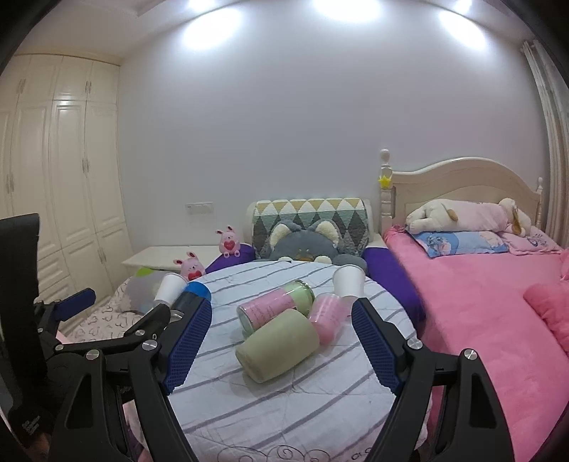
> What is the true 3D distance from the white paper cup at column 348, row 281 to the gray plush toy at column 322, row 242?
Around 68.9 centimetres.
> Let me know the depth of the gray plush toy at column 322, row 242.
Approximately 108.5 centimetres.
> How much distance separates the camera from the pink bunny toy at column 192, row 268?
Roughly 79.5 centimetres.
